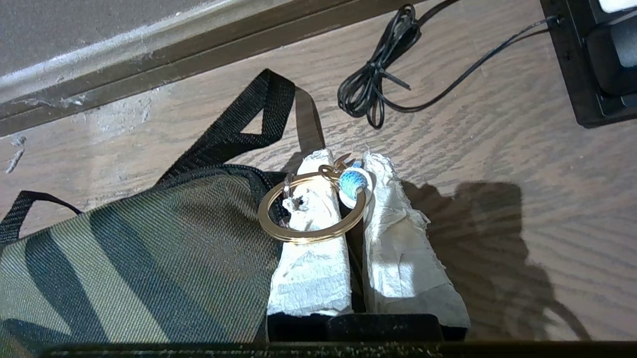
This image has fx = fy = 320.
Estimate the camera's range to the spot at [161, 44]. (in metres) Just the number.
0.318
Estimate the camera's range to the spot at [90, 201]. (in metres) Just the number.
0.386
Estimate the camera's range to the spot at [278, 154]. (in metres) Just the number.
0.337
